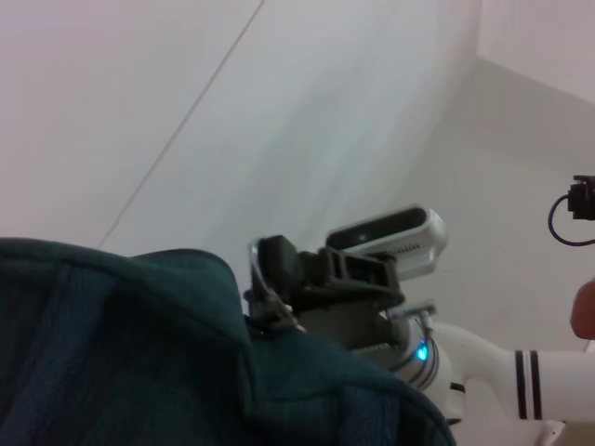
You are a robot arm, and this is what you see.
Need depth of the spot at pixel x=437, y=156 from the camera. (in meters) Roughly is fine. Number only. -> 1.6
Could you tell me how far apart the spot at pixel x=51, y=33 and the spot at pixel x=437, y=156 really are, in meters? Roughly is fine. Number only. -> 1.3
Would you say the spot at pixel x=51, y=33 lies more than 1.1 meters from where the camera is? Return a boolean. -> false
